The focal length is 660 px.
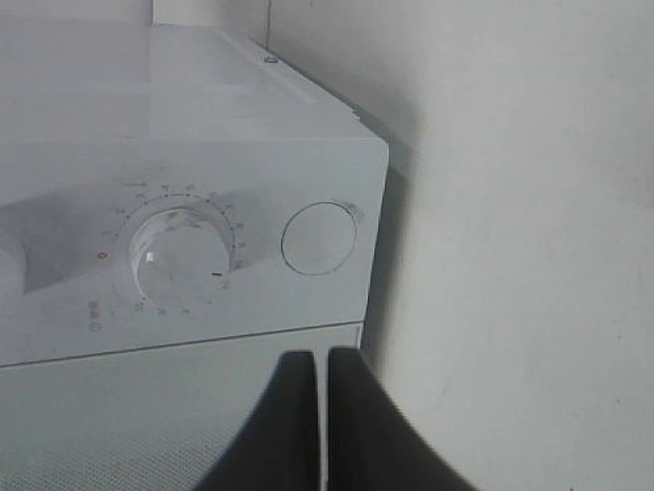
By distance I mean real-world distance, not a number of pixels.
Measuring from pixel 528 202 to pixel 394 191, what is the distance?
0.313ft

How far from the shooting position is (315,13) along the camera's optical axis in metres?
0.408

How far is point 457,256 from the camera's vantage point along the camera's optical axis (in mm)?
267

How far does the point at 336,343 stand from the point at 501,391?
97mm

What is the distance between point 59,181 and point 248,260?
0.083 m

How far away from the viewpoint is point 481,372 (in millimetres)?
252

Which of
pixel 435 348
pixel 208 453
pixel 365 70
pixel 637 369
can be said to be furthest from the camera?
pixel 365 70

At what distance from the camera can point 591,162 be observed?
20.1cm

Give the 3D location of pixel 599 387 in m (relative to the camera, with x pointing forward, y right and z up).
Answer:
(0.199, 0.080, -0.042)

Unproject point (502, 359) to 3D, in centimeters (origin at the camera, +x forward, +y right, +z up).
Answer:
(24.0, 6.3, -4.1)

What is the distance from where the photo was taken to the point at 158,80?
0.326m

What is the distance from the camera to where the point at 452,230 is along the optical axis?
0.270 meters

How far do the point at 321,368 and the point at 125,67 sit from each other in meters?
0.187

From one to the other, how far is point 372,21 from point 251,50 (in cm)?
13.3

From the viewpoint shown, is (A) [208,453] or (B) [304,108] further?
(B) [304,108]

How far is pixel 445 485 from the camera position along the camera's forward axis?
0.077 metres

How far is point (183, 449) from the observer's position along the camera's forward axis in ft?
1.028

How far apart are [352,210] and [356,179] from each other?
0.048ft

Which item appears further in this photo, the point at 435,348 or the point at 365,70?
the point at 365,70

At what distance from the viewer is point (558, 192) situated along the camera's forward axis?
214 mm

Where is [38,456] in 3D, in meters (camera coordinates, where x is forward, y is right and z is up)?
(0.287, -0.125, -0.091)

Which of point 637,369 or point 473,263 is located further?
point 473,263

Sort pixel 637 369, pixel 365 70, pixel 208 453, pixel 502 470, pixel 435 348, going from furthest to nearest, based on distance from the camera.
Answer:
pixel 365 70 > pixel 435 348 > pixel 502 470 > pixel 637 369 > pixel 208 453
